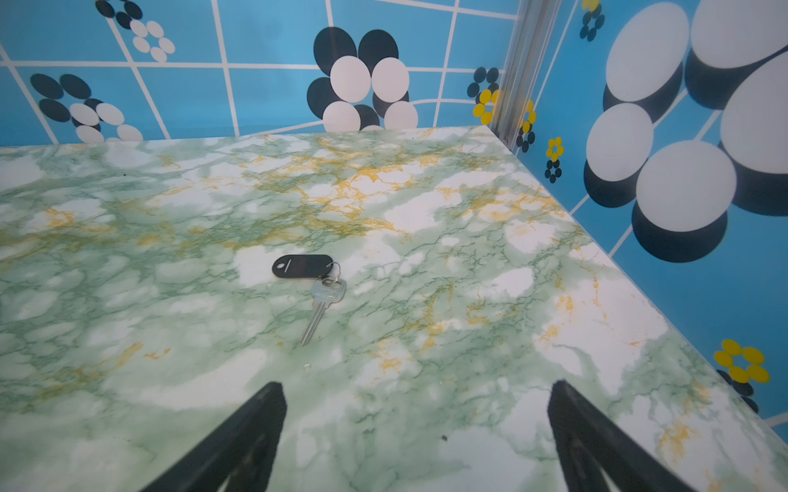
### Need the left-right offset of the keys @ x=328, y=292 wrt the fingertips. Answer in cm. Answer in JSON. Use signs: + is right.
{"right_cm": -6.5}

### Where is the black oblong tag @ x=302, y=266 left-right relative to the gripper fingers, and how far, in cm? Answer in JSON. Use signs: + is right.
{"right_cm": -8.9}

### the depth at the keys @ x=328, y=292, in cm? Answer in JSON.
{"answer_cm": 20.9}

